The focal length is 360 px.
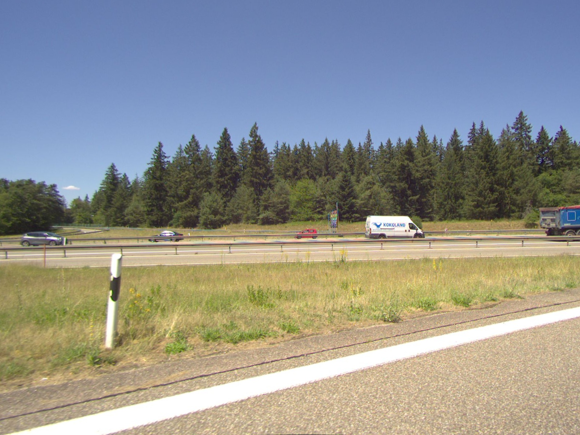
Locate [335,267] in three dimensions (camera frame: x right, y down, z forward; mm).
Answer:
(1567, 1643, 12034)

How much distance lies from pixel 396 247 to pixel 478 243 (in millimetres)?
9414

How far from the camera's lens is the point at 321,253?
76.9 ft

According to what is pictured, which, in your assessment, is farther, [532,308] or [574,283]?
[574,283]

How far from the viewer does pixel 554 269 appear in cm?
1004

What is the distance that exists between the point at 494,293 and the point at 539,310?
1.25m

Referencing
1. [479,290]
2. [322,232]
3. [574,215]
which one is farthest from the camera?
[322,232]

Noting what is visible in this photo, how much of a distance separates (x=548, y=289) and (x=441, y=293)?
2.86m

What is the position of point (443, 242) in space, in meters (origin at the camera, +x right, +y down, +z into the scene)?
(14.47, 2.27, 32.82)

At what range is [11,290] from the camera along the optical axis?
8.16m

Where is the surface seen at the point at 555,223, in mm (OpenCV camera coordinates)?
(26232, 603, 33914)

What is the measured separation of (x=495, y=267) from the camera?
10751 mm

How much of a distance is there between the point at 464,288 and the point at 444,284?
44cm

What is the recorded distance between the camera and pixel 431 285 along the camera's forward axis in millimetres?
7372

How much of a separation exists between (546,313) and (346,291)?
3.29m

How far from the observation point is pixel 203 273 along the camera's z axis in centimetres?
1173

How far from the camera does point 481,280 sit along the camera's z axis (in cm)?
814

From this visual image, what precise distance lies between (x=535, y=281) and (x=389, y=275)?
3546mm

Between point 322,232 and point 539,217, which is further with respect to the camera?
point 322,232

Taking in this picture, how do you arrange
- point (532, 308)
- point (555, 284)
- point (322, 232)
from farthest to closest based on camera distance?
point (322, 232)
point (555, 284)
point (532, 308)

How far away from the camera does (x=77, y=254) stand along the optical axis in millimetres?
26848

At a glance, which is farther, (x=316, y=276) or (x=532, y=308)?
(x=316, y=276)

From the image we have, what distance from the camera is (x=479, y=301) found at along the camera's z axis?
648 centimetres
